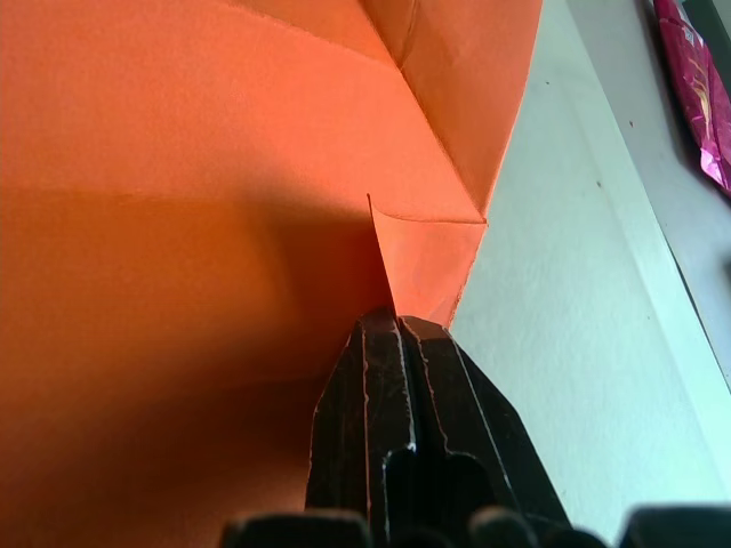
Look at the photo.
* **pixel (x=455, y=85) camera distance:** 14.4 cm
* **pixel (x=452, y=236) camera distance:** 12.9 cm
* **pixel (x=482, y=466) camera distance:** 5.7 cm
* **pixel (x=589, y=50) camera distance:** 25.3 cm
* **pixel (x=681, y=267) camera distance:** 23.9 cm
* **pixel (x=428, y=142) camera distance:** 14.2 cm
* **lens-to-pixel (x=451, y=255) distance:** 12.6 cm
* **straight-line distance pixel (x=589, y=50) to pixel (x=681, y=267):** 13.2 cm
